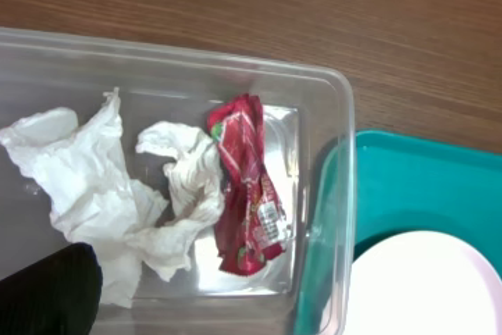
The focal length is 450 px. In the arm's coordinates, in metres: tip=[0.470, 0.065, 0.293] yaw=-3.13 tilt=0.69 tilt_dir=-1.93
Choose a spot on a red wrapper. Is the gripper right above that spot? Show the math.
Red wrapper: pixel (252, 225)
Going straight down, the gripper lands at: (219, 211)
Error right in the picture: about 0.026 m
Error up in the picture: about -0.011 m
Picture right, in the arm's axes = (cos(yaw), sin(yaw)) = (cos(-3.13), sin(-3.13)) = (-1.000, -0.012)
Picture up, in the arm's axes = (-sin(yaw), cos(yaw)) = (0.012, -1.000)
Move = error right * picture right + error up * picture up = 0.026 * (-1.000, -0.012) + (-0.011) * (0.012, -1.000) = (-0.026, 0.011) m
New position = tip + move = (0.470, 0.065) + (-0.026, 0.011) = (0.444, 0.076) m
Length of the move = sqrt((-0.026)^2 + 0.011^2) = 0.028 m
Lined up (within 0.02 m)? 0.028 >= 0.02, so no
